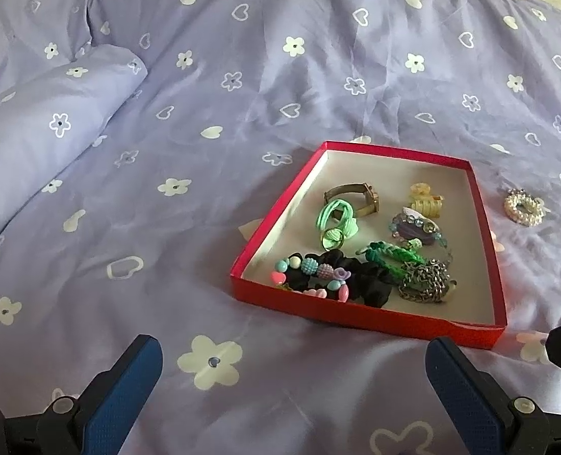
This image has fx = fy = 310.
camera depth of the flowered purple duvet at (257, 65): 21.8 inches.
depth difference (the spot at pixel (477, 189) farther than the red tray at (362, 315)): 4.2 inches.
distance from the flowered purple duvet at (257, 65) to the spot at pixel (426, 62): 13.3 inches.
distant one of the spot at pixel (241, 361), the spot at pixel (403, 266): The spot at pixel (403, 266).
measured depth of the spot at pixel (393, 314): 7.7 inches.
